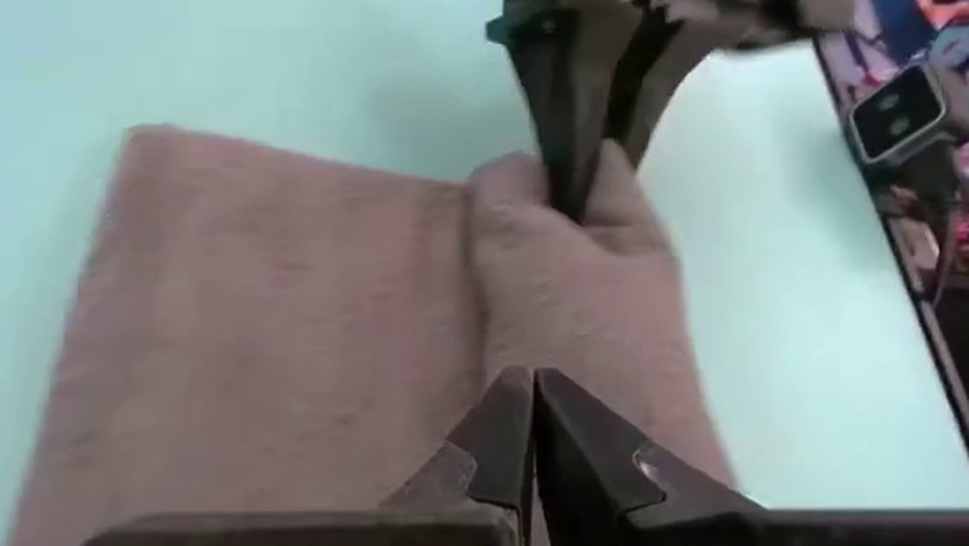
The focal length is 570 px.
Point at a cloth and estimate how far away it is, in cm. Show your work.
Position in the image: (309, 292)
Edges: (55, 376), (671, 256)
Span in the image = sqrt((671 - 55)**2 + (376 - 256)**2) = 628 px
True span ~ 19.2 cm
Distance = focal length * true span / span in the image = 570 * 19.2 / 628 = 17.4 cm
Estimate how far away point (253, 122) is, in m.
0.221
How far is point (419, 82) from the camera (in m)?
0.260
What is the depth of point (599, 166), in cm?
21.2
